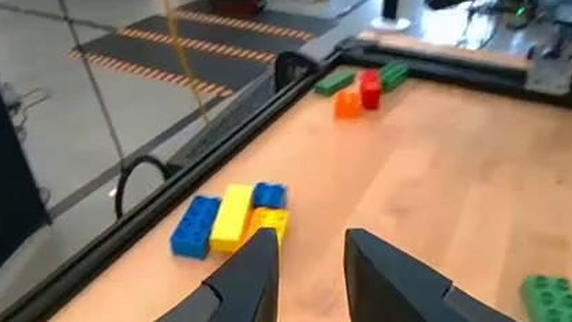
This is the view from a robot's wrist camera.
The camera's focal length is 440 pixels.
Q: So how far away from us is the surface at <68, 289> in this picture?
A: ~35.0 cm
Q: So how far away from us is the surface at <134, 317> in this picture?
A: ~33.9 cm
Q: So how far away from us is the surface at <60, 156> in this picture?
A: ~208.1 cm
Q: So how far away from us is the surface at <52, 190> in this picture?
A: ~185.6 cm
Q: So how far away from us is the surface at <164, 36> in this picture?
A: ~343.5 cm
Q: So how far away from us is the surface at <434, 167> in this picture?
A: ~50.8 cm
